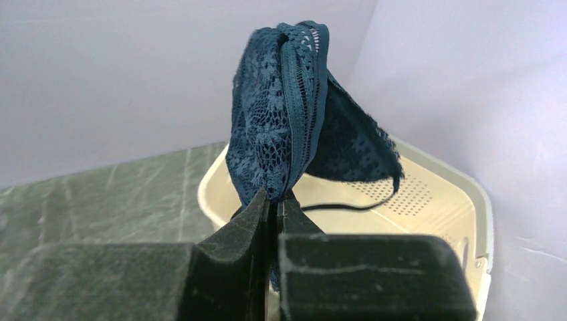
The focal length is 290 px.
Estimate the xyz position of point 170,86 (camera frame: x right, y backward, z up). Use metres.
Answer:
(-0.214, -0.525, 0.132)

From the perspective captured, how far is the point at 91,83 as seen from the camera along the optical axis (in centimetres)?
46.7

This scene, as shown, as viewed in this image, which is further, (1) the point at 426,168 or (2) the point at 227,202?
(1) the point at 426,168

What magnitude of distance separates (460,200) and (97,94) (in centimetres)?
61.9

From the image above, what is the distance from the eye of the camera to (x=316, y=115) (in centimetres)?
13.8

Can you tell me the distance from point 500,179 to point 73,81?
65.9 cm

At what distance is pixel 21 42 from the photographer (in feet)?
1.27

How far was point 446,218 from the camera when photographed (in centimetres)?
48.5

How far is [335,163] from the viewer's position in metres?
0.18

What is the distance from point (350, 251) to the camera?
1.28 inches

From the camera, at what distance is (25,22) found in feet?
1.22

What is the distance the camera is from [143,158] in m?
0.62

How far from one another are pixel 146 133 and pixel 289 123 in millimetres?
539

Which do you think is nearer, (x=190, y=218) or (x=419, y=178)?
(x=419, y=178)

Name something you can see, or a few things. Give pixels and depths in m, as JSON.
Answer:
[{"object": "bra", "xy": [284, 114], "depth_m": 0.133}]

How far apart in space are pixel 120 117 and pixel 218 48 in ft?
0.74

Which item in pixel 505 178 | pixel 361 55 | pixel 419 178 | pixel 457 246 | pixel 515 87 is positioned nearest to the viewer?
pixel 515 87

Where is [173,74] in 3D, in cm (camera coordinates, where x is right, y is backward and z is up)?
(-20.3, -50.8, 14.8)
